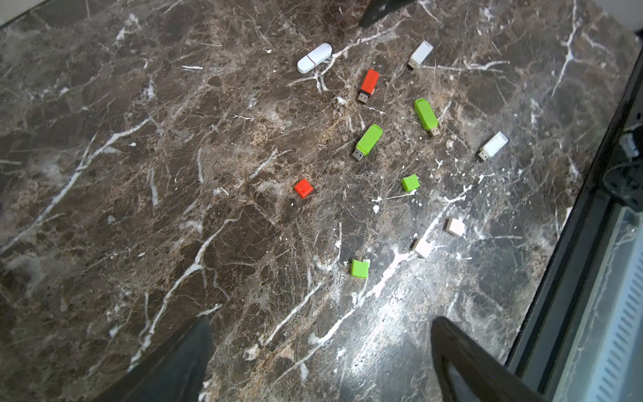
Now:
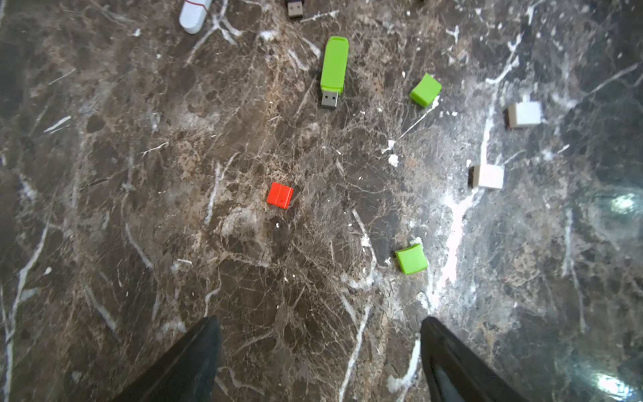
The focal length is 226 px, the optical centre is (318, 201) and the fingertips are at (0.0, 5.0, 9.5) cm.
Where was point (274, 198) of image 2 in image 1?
[299, 188]
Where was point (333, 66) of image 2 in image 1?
[367, 139]
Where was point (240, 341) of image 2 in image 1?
[232, 259]
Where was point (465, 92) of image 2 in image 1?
[430, 196]
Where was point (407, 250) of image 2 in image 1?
[359, 262]
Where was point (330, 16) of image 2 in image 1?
[379, 113]
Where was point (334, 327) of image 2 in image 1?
[294, 283]
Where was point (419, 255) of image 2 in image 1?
[365, 269]
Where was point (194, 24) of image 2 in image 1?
[304, 69]
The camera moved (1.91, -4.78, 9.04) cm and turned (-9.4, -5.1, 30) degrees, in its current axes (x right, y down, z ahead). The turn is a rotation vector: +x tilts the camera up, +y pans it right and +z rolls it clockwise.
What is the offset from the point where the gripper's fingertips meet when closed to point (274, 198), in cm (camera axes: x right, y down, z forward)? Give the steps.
Match in image 1: (299, 188)
Lens distortion: small
With the camera's turn undone = (299, 188) rotated by (9.4, 5.1, -30) degrees = (305, 158)
Shift in y = 158 - 198 = -40 px
Pixels from centre = 158 - 201 = -43 px
Depth = (focal length * move down - pixels from centre * move ahead) / shift = (226 * (-4.78) - (-43) * 9.04) / (-40) = (-1080.28 - (-388.72)) / (-40) = -691.56 / (-40) = 17.3 cm
Right of the camera = (x - centre x) * depth / focal length = (274 - 318) * 17.3 / 226 = -3.4 cm
Down from the camera = (y - centre y) * depth / focal length = (198 - 201) * 17.3 / 226 = -0.2 cm
From the fingertips = (right, down, depth) - fingertips = (-3.4, -0.2, 17.3) - (0.0, 5.0, 9.5) = (-3.4, -5.2, 7.8) cm
Would closing now pinch that exact spot? no
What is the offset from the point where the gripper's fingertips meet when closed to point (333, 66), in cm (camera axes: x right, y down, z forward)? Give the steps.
Match in image 1: (367, 139)
Lens distortion: small
With the camera's turn undone = (367, 139) rotated by (9.4, 5.1, -30) degrees = (340, 73)
Shift in x = 340 - 333 = 7 px, too small to triangulate
Estimated depth ~ 18.1 cm
Right of the camera ~ 1.2 cm
Down from the camera ~ -10.1 cm
From the fingertips = (right, down, depth) - fingertips = (1.2, -10.1, 18.1) - (0.0, 5.0, 9.5) = (1.2, -15.1, 8.6) cm
Would closing now pinch that exact spot? no
